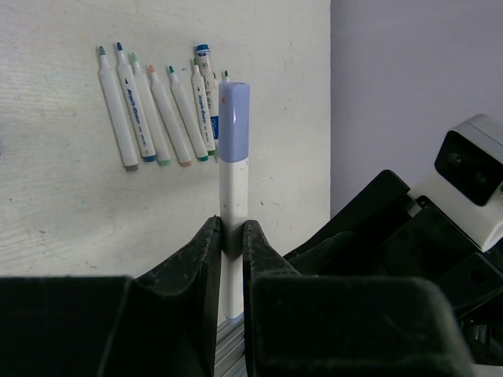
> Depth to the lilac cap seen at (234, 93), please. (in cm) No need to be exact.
It's about 11 cm away.
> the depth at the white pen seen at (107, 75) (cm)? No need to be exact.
Roughly 27 cm.
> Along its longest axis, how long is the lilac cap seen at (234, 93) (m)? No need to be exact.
Looks like 0.03 m.
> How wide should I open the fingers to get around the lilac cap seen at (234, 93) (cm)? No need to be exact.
Looks like 1 cm.
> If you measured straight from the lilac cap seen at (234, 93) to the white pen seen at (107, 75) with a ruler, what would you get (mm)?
approx 205 mm
